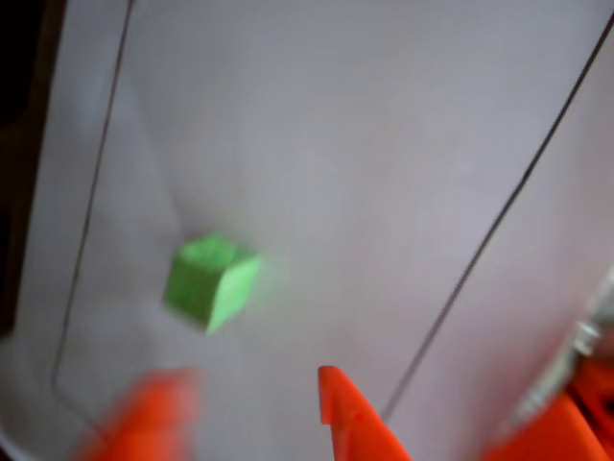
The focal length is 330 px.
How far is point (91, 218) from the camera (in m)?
0.22
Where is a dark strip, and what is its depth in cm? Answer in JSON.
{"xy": [24, 144], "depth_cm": 20.7}
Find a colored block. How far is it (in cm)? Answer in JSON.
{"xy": [212, 280], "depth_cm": 16.8}
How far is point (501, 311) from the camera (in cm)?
17.5
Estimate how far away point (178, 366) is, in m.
0.23
